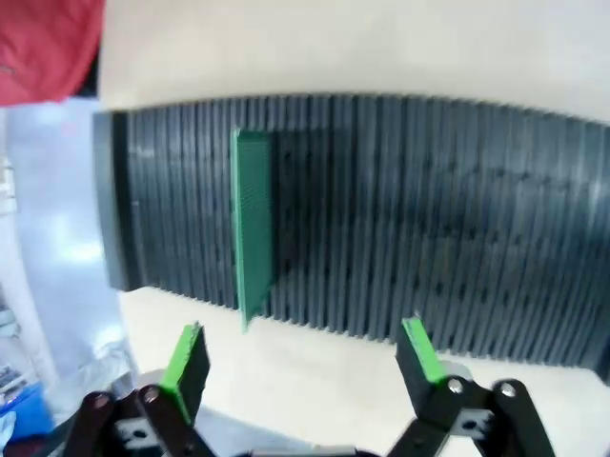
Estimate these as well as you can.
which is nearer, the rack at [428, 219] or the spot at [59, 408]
rack at [428, 219]
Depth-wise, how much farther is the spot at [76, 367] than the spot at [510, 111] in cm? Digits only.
193.6
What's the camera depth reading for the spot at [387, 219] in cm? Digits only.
22.4
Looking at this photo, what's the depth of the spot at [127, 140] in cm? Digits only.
28.0
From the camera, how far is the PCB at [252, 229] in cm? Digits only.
21.4
